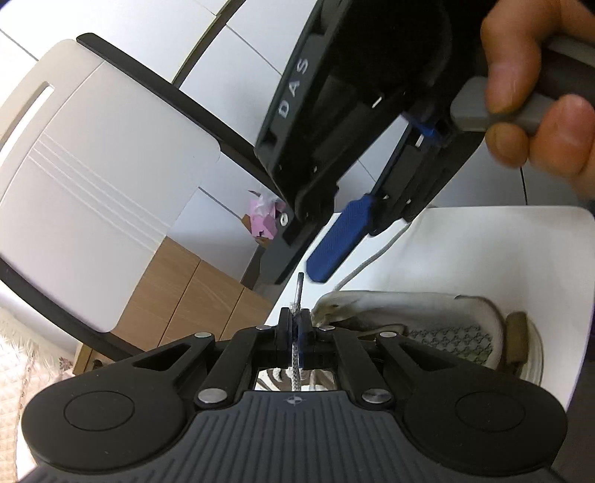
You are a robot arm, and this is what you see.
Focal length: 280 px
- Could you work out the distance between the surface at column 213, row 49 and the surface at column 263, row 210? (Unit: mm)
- ~518 millimetres
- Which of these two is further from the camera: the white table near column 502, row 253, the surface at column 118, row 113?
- the surface at column 118, row 113
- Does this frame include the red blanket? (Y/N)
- N
